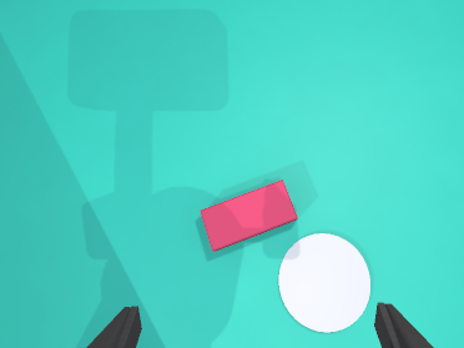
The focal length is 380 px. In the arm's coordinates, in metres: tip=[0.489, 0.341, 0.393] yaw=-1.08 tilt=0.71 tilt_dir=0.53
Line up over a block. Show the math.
Block: pixel (248, 215)
Spot straight below the gripper: (268, 270)
Gap right in the picture ≈ -0.019 m
Gap up in the picture ≈ 0.053 m
Picture right, in the arm's axes = (cos(yaw), sin(yaw)) = (cos(-1.08), sin(-1.08)) = (0.471, -0.882)
Picture up, in the arm's axes = (-sin(yaw), cos(yaw)) = (0.882, 0.471)
Move = gap right × picture right + gap up × picture up = -0.019 × (0.471, -0.882) + 0.053 × (0.882, 0.471) = (0.038, 0.042) m
New position = tip + move = (0.489, 0.341) + (0.038, 0.042) = (0.527, 0.383) m
Length of the move = √(0.038² + 0.042²) = 0.057 m
Lined up already (within 0.02 m)? 0.057 ≥ 0.02, so no
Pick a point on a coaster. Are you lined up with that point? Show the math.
Coaster: pixel (324, 282)
Spot straight below the gripper: (268, 270)
Gap right in the picture ≈ 0.056 m
Gap up in the picture ≈ -0.012 m
Picture right, in the arm's axes = (cos(yaw), sin(yaw)) = (cos(-1.08), sin(-1.08)) = (0.471, -0.882)
Picture up, in the arm's axes = (-sin(yaw), cos(yaw)) = (0.882, 0.471)
Move = gap right × picture right + gap up × picture up = 0.056 × (0.471, -0.882) + (-0.012) × (0.882, 0.471) = (0.016, -0.055) m
New position = tip + move = (0.489, 0.341) + (0.016, -0.055) = (0.505, 0.286) m
Length of the move = √(0.016² + (-0.055)²) = 0.057 m
Lined up (within 0.02 m)? 0.057 ≥ 0.02, so no
